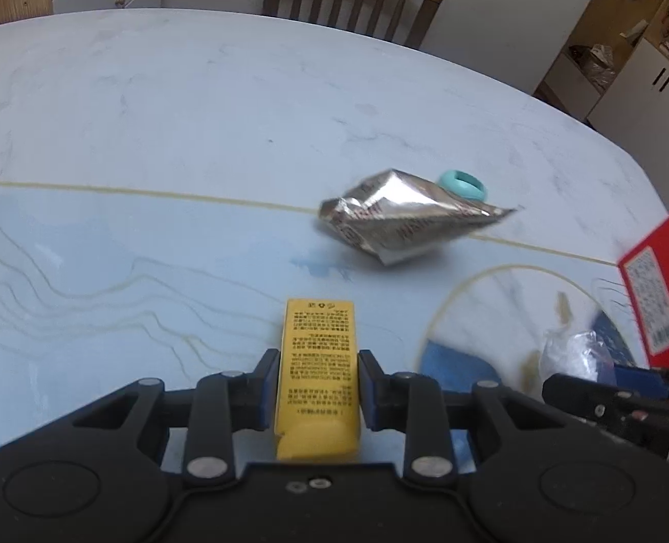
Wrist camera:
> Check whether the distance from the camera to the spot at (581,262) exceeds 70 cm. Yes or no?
no
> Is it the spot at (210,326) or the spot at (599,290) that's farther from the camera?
the spot at (599,290)
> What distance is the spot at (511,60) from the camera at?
approx. 105.6 cm
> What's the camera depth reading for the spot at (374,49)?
approx. 40.1 cm
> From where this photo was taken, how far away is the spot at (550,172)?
approx. 36.5 cm
